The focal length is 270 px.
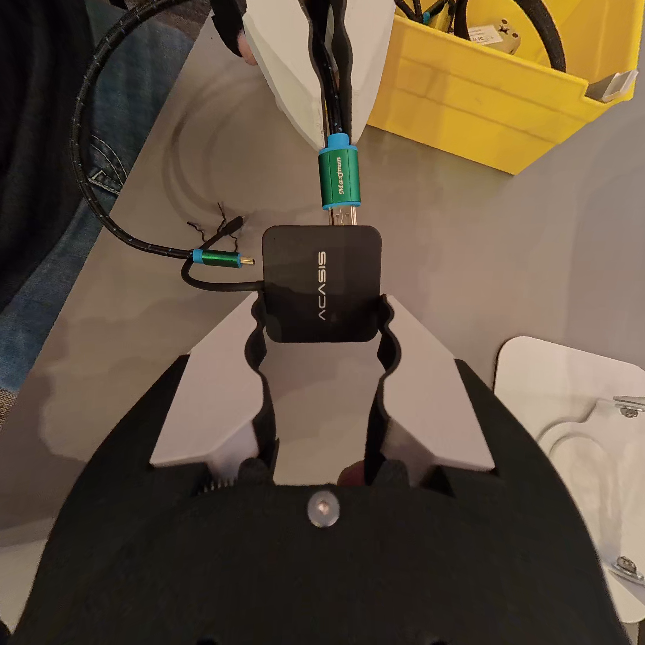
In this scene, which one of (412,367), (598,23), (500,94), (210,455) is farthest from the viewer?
(598,23)

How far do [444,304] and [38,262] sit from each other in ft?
1.34

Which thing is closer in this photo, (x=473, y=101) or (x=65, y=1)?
(x=473, y=101)

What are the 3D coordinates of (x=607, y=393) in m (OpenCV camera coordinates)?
(0.284, 0.071, 0.269)

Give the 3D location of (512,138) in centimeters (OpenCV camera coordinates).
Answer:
(18.7, -18.1, 26.6)

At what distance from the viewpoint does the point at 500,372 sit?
265mm

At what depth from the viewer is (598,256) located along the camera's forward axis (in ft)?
0.98

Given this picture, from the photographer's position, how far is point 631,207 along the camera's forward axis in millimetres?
314

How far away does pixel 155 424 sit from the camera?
6.8 cm

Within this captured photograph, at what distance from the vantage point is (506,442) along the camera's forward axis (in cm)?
6.5

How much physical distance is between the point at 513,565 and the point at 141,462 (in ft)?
0.24

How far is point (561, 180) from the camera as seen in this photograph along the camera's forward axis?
313 mm

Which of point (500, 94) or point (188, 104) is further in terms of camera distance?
point (188, 104)

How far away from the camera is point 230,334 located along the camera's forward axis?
0.10 metres

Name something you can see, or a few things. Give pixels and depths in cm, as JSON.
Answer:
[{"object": "yellow bin", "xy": [471, 104], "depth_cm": 24.7}, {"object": "black square HDMI switch", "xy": [321, 279], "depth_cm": 14.0}]

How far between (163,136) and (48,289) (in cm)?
19.5

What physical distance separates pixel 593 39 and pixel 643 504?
0.44m

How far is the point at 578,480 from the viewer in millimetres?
244
